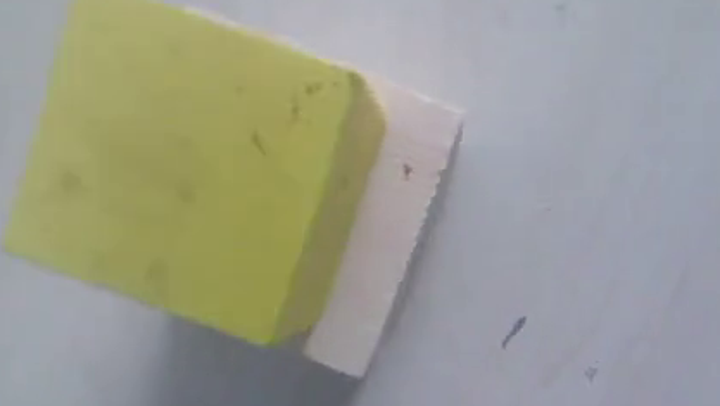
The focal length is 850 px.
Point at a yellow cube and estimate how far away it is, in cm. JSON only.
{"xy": [202, 156], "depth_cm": 16.9}
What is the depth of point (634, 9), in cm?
29.6
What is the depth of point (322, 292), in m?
0.214
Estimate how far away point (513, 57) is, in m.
0.299
